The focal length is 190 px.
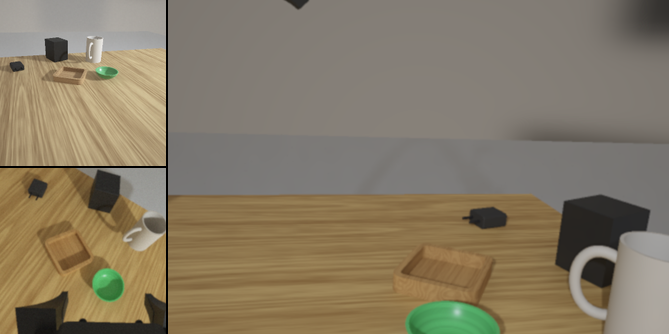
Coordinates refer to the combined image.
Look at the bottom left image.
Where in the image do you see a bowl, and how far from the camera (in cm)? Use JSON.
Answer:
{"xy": [108, 284], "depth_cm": 46.9}

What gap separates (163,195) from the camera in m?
1.505

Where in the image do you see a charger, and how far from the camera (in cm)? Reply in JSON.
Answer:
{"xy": [37, 188], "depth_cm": 51.7}

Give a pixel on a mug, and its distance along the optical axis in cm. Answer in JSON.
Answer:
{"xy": [143, 234], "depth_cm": 45.4}

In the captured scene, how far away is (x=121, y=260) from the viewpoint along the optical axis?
50.6 cm

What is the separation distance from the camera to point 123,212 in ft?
1.871

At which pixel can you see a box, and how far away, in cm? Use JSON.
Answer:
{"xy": [104, 191], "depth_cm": 47.7}

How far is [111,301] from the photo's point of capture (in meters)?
0.435

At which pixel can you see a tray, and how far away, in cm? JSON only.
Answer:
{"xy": [68, 252], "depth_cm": 48.4}

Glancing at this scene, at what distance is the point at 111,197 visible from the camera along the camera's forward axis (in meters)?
0.494
